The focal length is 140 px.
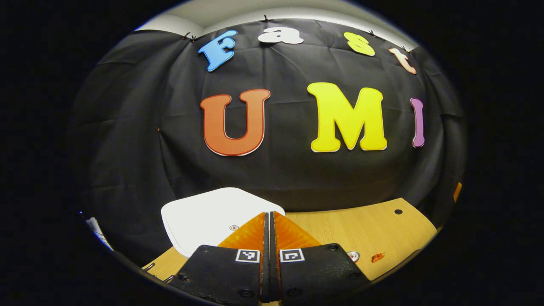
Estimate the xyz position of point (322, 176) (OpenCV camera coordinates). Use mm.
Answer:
(194, 82, 491)

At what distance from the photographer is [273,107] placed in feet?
1.558

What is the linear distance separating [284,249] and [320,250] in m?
0.024

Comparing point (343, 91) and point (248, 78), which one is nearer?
point (343, 91)

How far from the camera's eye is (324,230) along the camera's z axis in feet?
1.435

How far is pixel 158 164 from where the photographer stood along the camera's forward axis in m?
0.515

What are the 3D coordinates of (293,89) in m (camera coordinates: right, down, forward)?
(0.078, -0.289, 0.449)

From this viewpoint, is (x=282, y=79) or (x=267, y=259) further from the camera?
(x=282, y=79)

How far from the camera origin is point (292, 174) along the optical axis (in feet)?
1.674

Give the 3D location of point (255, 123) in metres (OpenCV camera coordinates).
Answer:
(-0.062, -0.142, 0.495)

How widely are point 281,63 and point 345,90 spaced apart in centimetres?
28.8

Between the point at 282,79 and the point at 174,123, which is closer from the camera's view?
the point at 282,79

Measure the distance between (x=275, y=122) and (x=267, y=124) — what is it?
0.098ft

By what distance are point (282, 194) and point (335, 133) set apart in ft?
1.122

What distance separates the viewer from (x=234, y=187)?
55.3 centimetres

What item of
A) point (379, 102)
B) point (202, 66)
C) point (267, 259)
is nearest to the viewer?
point (267, 259)

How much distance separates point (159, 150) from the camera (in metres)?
0.519

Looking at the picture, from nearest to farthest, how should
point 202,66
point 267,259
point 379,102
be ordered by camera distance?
point 267,259
point 379,102
point 202,66

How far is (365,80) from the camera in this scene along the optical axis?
0.383 meters

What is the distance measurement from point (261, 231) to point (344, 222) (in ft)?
1.763

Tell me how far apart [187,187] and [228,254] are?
0.687 m

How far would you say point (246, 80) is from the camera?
1.547ft

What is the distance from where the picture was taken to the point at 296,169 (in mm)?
503
